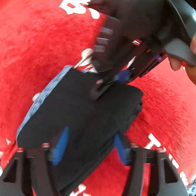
- straight-line distance the surface at (12, 131) to the surface at (149, 84): 0.467 m
- closer to camera (the surface at (81, 31) vs the surface at (125, 149)): The surface at (125, 149)
- farther one between the surface at (55, 142) and the surface at (17, 93): The surface at (17, 93)
